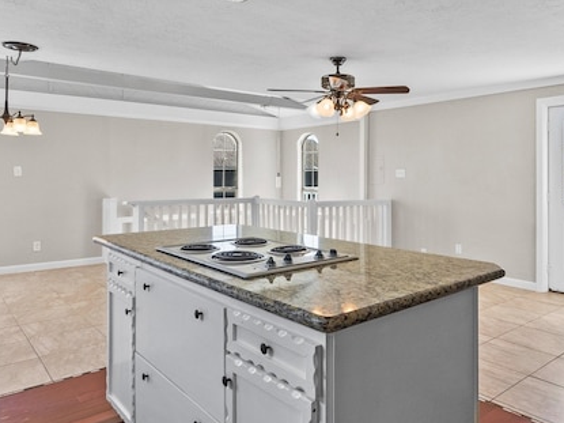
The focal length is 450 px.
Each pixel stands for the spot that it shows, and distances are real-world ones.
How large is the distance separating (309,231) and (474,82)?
2.56m

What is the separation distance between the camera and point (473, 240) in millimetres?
5386

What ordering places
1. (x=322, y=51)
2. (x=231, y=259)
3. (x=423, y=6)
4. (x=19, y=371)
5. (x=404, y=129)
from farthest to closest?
(x=404, y=129) > (x=322, y=51) > (x=19, y=371) > (x=423, y=6) > (x=231, y=259)

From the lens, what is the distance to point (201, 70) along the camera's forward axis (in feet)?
15.5

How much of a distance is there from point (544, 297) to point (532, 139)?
170 centimetres

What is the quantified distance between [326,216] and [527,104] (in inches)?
103

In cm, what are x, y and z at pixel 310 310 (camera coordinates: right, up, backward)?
(8, -26, -123)

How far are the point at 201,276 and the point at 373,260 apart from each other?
2.41 ft

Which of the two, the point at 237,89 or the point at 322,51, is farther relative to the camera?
the point at 237,89

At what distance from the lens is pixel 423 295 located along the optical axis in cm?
140

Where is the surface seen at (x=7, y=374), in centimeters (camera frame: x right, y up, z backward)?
(-178, -105, -322)

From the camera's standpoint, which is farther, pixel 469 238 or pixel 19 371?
pixel 469 238

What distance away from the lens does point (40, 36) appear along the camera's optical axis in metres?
3.62

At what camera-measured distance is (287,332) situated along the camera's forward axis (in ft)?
4.34

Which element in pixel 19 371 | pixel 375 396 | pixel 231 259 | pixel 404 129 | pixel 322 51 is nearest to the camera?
pixel 375 396

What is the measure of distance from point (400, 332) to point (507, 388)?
185cm

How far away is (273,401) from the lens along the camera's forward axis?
1.39 metres

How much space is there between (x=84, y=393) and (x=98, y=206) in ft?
13.9

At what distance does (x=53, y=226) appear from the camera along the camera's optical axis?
642 centimetres

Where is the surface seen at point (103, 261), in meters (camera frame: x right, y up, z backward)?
(-2.53, -0.70, -6.80)

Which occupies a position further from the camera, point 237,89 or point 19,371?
point 237,89

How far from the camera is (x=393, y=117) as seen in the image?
623 cm

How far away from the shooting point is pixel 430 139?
5.79m
